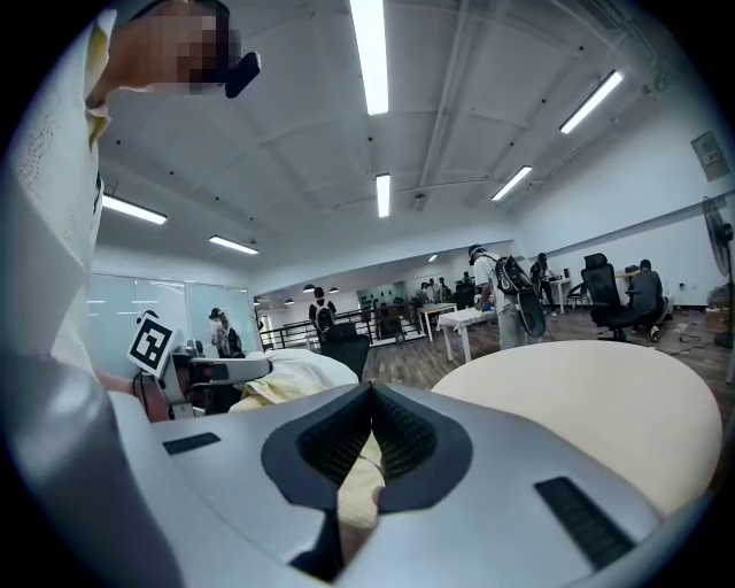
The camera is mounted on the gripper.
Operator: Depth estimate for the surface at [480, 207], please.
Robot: 16.4 feet
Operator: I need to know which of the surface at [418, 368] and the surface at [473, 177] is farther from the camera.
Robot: the surface at [473, 177]
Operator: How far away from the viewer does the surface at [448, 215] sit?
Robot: 16.9 feet
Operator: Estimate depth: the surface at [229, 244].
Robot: 10.8 feet
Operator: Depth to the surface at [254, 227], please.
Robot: 14.8 feet
